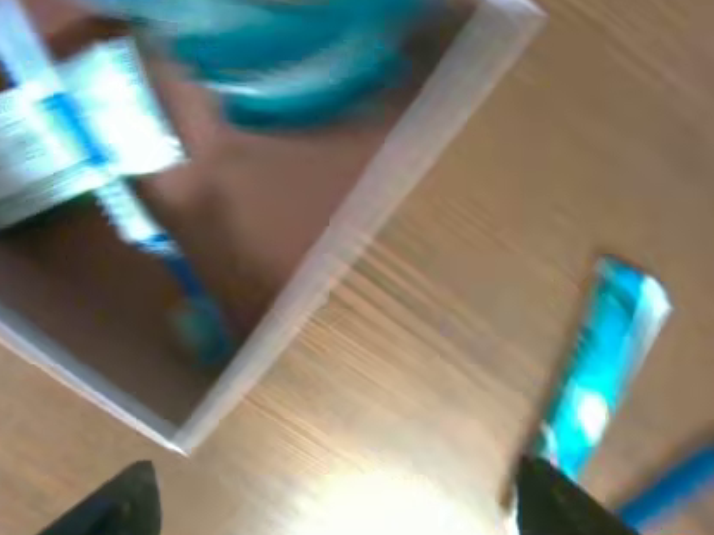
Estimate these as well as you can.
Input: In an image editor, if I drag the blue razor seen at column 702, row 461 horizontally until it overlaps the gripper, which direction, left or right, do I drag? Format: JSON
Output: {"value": "left"}
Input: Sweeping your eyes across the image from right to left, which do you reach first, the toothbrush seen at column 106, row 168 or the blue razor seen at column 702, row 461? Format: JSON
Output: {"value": "the blue razor"}
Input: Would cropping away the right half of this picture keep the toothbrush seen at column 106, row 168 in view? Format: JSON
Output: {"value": "yes"}
